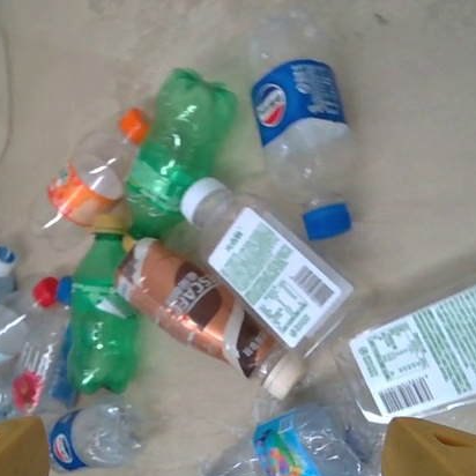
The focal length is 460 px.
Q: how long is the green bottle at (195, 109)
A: 14.2cm
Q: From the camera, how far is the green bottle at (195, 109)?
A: 33.7cm
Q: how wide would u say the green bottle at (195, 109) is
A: 5.7cm
